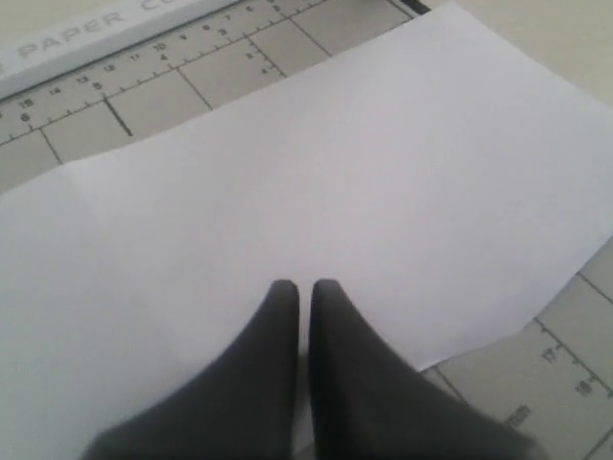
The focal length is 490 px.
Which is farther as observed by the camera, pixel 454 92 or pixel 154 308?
pixel 454 92

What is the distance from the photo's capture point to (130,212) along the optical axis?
146 mm

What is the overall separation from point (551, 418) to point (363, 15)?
156 mm

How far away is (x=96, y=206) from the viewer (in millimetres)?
147

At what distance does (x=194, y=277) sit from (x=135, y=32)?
0.10 m

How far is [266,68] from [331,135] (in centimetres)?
4.0

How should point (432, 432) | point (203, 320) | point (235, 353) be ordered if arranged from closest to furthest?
point (432, 432) → point (235, 353) → point (203, 320)

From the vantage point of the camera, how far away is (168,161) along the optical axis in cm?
15.7

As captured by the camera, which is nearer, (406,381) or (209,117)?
(406,381)

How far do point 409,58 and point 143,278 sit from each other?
0.405ft

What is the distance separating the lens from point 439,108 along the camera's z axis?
0.560 feet

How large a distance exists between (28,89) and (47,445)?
0.12 metres

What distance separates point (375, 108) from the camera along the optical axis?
0.17 meters

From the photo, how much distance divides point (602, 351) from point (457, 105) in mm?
89

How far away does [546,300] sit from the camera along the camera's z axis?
0.14 meters

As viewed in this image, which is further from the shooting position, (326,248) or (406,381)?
(326,248)

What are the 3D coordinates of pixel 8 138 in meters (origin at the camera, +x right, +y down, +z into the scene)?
(-0.097, -0.030, 0.160)

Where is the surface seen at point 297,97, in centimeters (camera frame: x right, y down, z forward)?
(-0.3, -4.7, 17.3)

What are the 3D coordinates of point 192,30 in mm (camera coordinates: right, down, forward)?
(-45, -78, 190)

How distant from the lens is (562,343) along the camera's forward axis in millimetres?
130

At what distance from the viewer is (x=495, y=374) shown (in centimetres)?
12.5

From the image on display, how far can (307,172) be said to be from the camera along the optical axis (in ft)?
0.51

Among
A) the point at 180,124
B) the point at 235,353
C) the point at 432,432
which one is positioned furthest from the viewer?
the point at 180,124
